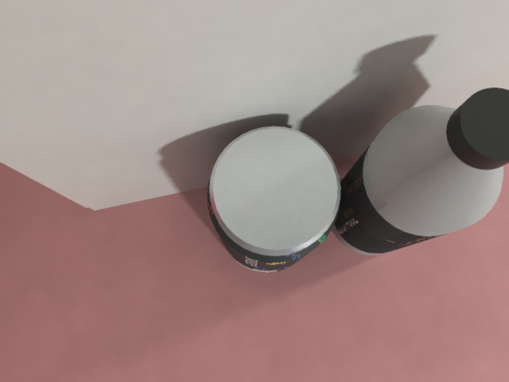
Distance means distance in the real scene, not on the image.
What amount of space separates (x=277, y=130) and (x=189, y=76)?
0.218 ft

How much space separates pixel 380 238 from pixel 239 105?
0.12 m

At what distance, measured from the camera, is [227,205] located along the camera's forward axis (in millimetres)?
231

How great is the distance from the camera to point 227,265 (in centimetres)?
35.7

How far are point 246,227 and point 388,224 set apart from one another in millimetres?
80

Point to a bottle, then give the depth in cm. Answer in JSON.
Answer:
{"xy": [426, 174], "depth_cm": 20.6}

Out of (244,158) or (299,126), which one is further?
(299,126)

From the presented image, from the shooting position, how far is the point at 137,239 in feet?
1.18

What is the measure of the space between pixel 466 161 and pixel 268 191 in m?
0.09

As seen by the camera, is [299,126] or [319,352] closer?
[299,126]

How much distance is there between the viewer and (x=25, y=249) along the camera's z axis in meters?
0.36

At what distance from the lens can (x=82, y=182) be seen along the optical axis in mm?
291

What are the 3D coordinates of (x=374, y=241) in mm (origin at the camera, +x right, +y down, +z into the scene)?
(79, 33, 297)

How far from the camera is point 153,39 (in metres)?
0.16

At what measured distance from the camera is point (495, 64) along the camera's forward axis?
252 millimetres

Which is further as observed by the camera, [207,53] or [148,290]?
[148,290]

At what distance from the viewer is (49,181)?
0.28 m

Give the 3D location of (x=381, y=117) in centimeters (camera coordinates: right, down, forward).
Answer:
(8.3, -4.8, 29.7)
